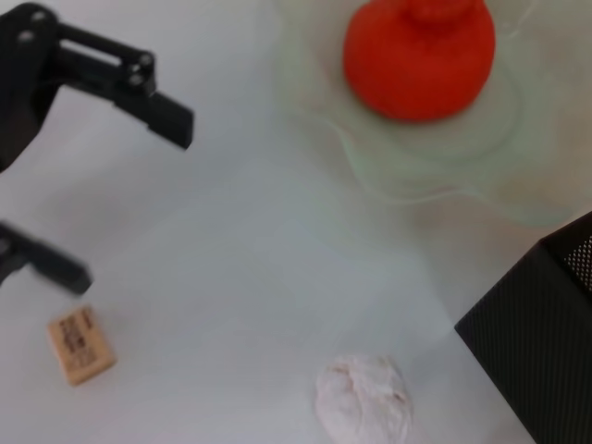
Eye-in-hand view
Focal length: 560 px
The z-distance from the camera to the plate is 0.324 meters.
At its longest, the eraser measures roughly 0.033 meters.
The range from the camera to the eraser is 0.270 meters.
